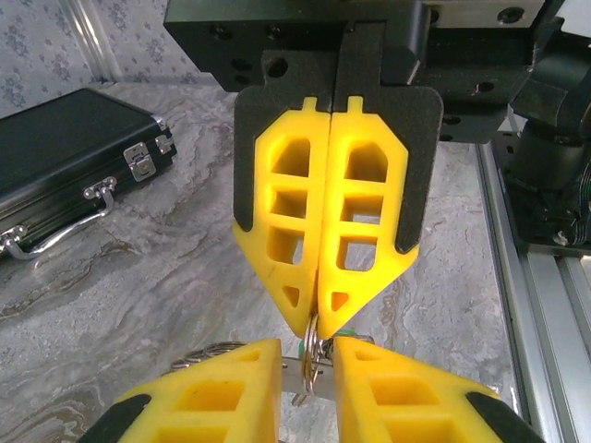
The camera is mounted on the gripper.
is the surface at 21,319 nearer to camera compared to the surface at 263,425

No.

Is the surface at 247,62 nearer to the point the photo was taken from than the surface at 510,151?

Yes.

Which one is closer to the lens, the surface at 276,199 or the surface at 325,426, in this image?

The surface at 276,199.

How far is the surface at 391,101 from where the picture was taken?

85mm.

